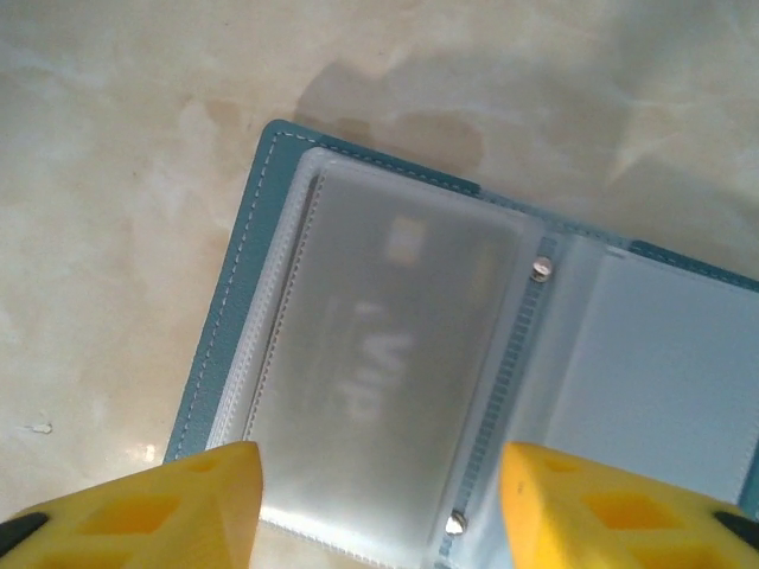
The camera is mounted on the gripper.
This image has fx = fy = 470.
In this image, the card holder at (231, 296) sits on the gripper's left.
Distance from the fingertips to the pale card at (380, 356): 31 millimetres.
